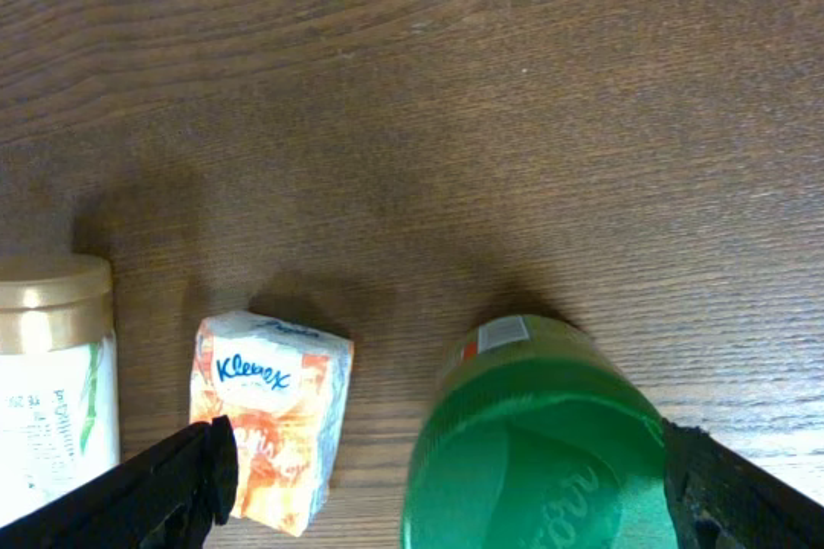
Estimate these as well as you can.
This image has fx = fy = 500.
Which direction would be a mistaken instruction for sliding from the jar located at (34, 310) over to the orange-white packet located at (270, 371) in this image, right or left? Answer: Left
Quick one: tapping the jar to move it nearer the orange-white packet located at (270, 371). right or left side, as seen in the image? Answer: Left
